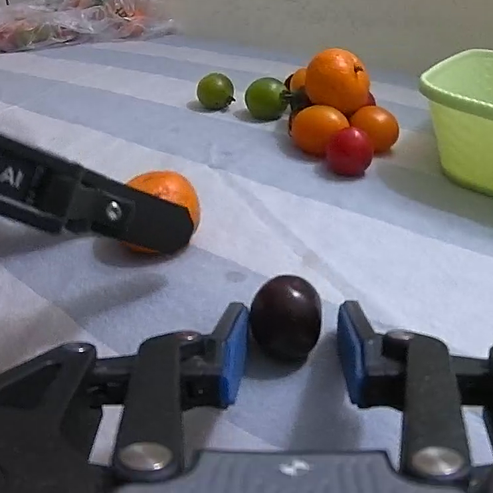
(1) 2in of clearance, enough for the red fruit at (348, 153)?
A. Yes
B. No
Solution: A. Yes
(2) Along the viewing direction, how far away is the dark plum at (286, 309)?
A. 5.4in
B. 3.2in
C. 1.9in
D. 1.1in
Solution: A. 5.4in
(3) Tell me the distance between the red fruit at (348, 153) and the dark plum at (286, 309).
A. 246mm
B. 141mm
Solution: B. 141mm
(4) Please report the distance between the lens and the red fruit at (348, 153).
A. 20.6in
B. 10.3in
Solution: B. 10.3in
